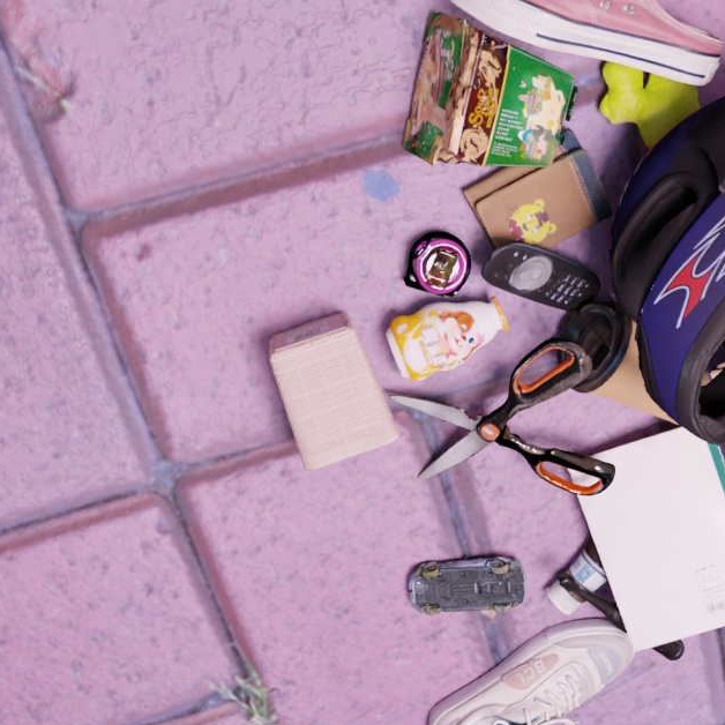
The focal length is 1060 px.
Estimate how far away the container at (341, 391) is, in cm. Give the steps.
Edges: (307, 322), (354, 456)
Actual size parallel to the image plane ≈ 12.8 cm
Size in the image = √((354 - 307)² + (456 - 322)²) = 142 px
Depth = focal length · actual size / size in the image = 1060 · 12.8 / 142 = 95.5 cm
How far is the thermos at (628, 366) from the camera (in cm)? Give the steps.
Edges: (568, 312), (672, 422)
Actual size parallel to the image plane ≈ 14.6 cm
Size in the image = √((672 - 568)² + (422 - 312)²) = 151 px
Depth = focal length · actual size / size in the image = 1060 · 14.6 / 151 = 102.5 cm
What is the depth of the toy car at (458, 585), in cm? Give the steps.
Edges: (407, 586), (524, 583)
Actual size parallel to the image plane ≈ 12.0 cm
Size in the image = √((524 - 407)² + (586 - 583)²) = 117 px
Depth = focal length · actual size / size in the image = 1060 · 12.0 / 117 = 108.7 cm
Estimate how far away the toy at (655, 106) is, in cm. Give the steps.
Edges: (601, 77), (699, 106)
Actual size parallel to the image plane ≈ 9.3 cm
Size in the image = √((699 - 601)² + (106 - 77)²) = 102 px
Depth = focal length · actual size / size in the image = 1060 · 9.3 / 102 = 96.6 cm
